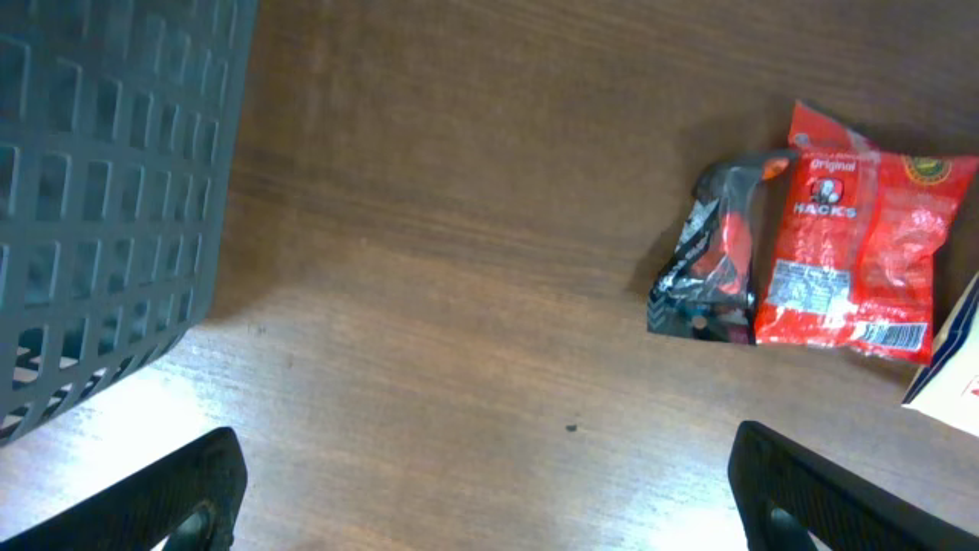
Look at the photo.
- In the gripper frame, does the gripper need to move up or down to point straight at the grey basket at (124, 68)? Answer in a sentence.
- In the gripper frame, pointing straight at the grey basket at (124, 68) requires the gripper to move up.
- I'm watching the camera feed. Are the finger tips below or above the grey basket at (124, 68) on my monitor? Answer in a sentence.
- In the frame, the finger tips are below the grey basket at (124, 68).
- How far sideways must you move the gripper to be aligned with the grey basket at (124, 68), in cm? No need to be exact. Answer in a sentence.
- The sideways correction needed to align the end effector with the grey basket at (124, 68) is 17 centimetres to the left.
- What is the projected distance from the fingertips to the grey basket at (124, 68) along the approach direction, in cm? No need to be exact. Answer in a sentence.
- Measured along the approach axis, the fingertips are short of the grey basket at (124, 68) by 17 centimetres.
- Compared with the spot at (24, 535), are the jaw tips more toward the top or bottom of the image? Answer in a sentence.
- The jaw tips are nearer the top of the image than the spot at (24, 535).
